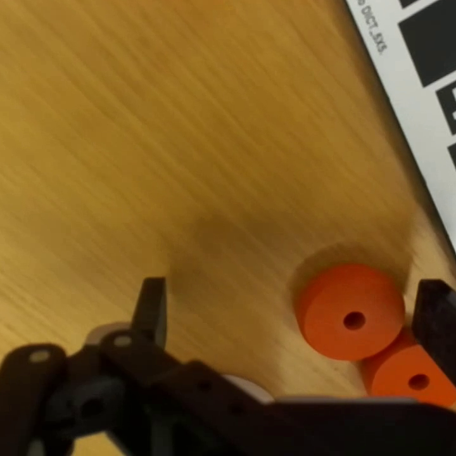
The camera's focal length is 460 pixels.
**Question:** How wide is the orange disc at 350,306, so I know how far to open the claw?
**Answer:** 1.4 inches

